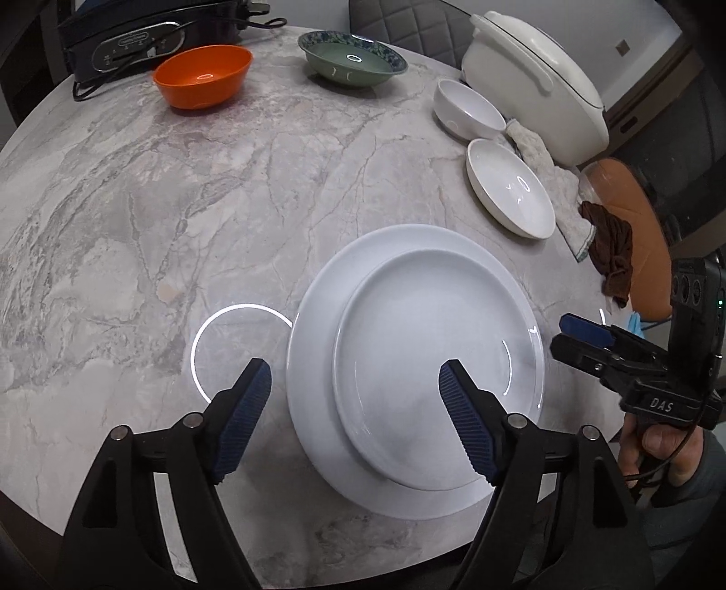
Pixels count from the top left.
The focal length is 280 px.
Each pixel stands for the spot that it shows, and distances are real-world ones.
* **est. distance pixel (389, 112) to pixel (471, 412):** 35 centimeters
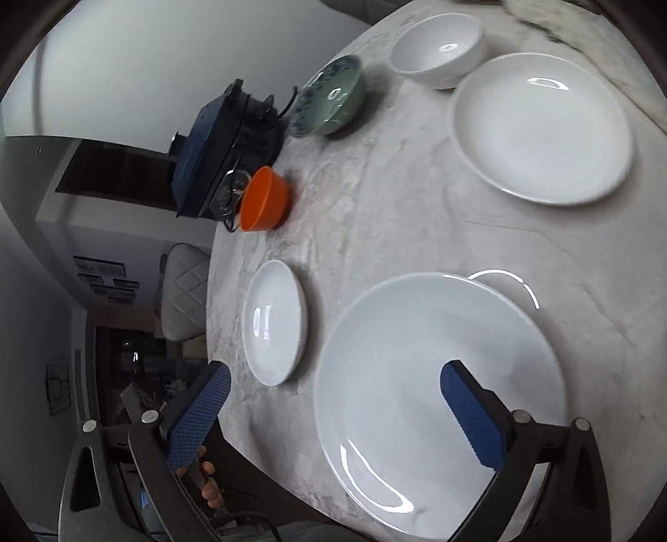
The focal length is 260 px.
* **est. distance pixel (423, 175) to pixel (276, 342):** 29 centimeters
